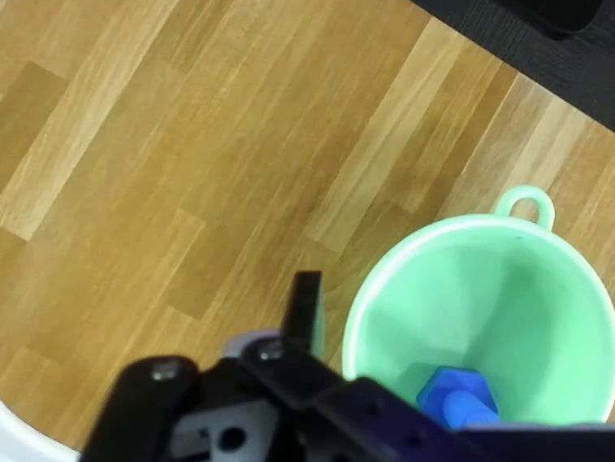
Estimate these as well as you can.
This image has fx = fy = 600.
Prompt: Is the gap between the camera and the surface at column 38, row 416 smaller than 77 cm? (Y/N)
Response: Y

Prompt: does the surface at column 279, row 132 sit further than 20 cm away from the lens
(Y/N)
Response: Y

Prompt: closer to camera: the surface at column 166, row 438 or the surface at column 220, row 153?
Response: The surface at column 166, row 438

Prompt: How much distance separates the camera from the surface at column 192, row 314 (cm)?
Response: Approximately 37.2 cm

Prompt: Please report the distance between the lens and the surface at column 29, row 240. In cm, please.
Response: Approximately 37.0 cm

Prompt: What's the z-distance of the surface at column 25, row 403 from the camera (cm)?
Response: Approximately 37.1 cm

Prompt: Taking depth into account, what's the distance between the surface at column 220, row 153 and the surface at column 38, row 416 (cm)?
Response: Approximately 18.7 cm

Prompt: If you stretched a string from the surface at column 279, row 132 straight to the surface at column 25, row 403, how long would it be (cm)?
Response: Approximately 21.7 cm

